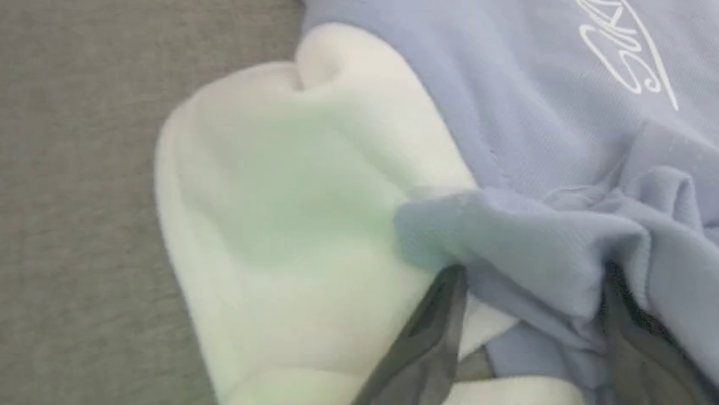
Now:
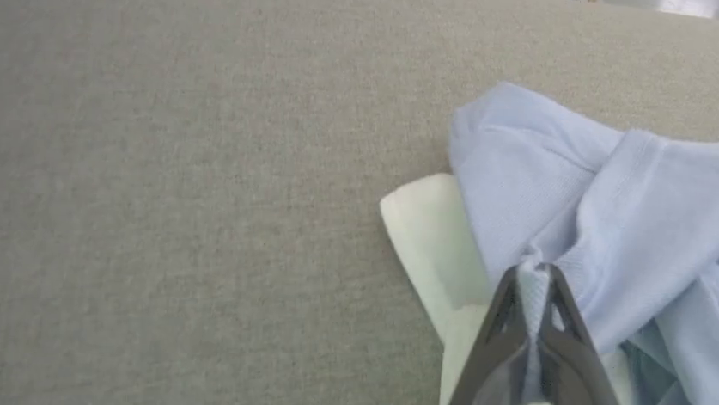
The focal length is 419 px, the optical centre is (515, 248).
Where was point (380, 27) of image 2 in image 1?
out of view
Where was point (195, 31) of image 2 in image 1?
out of view
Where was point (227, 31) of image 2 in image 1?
out of view
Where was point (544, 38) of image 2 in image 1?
out of view
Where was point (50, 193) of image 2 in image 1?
out of view
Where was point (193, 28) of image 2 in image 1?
out of view
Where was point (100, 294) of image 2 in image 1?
out of view
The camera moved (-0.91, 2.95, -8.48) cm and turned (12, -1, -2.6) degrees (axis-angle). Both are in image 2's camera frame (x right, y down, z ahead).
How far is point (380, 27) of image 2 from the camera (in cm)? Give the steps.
Match in image 1: out of view, so can't triangulate
Depth by eye ≈ 25.4 cm
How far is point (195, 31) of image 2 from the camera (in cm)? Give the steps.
Match in image 1: out of view, so can't triangulate
Depth by eye ≈ 21.8 cm
